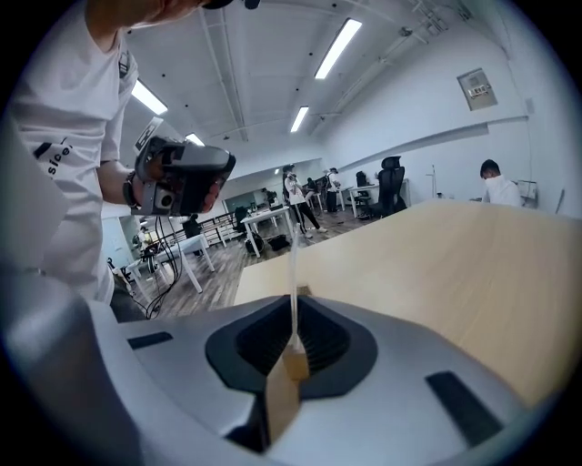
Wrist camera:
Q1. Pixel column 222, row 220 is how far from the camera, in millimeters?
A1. It's about 4710 mm away.

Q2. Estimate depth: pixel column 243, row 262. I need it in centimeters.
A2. I'd say 252.6 cm.

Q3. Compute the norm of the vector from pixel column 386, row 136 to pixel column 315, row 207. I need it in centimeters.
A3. My estimate is 365.0 cm.

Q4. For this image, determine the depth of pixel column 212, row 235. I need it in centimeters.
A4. Roughly 462.0 cm from the viewpoint.

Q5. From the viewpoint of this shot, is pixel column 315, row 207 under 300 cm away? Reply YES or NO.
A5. NO

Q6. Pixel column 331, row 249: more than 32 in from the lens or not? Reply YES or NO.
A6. NO

